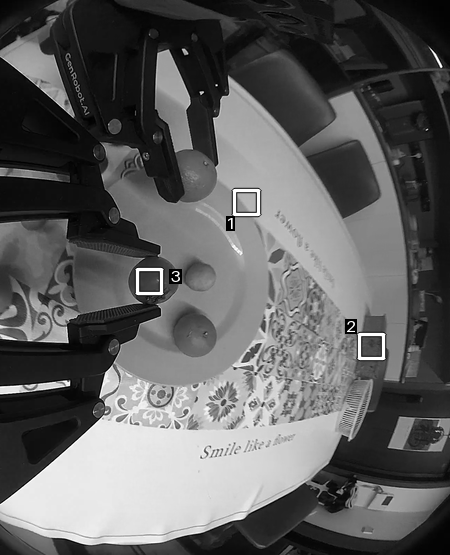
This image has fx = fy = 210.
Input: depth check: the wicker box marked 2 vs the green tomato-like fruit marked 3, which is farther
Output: wicker box
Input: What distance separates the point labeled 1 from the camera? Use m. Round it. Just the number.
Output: 0.29
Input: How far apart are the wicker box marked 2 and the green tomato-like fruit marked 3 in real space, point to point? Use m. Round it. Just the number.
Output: 0.90
